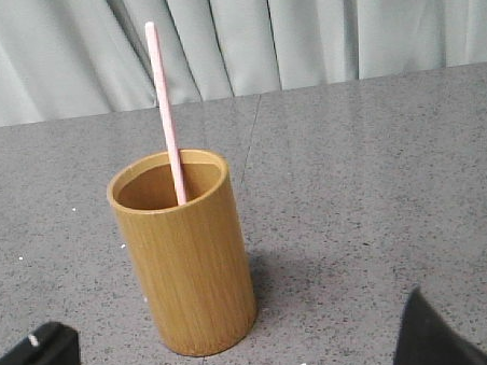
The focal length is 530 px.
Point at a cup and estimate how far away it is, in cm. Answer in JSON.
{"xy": [185, 248], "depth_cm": 33.1}
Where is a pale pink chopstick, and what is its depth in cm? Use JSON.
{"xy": [152, 34], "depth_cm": 36.2}
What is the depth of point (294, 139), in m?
0.637
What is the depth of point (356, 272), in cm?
43.0
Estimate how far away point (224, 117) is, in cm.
72.7
